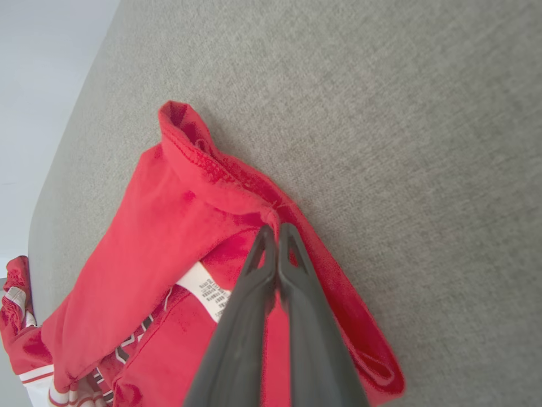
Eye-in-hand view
Depth estimate for the garment seen at (173, 226), please.
14.4 cm.

Depth estimate for the spot at (508, 59), please.
7.9 cm.

Depth estimate for the spot at (130, 59), please.
24.6 cm.

Depth estimate for the spot at (510, 321), please.
7.5 cm.

